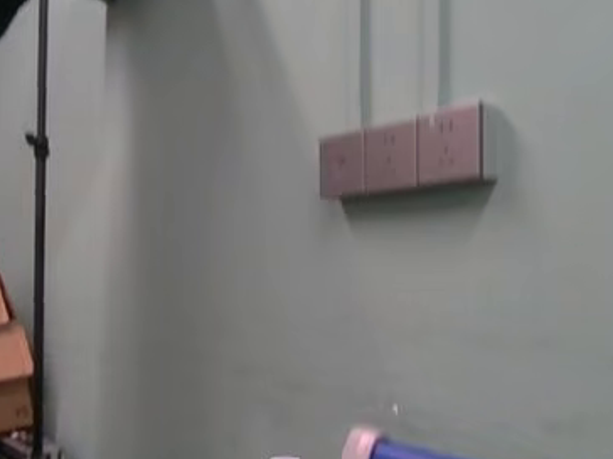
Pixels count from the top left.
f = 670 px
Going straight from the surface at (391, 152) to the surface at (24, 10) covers 162 centimeters.
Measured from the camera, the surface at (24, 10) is 202 centimeters away.
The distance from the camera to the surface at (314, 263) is 101 centimeters.
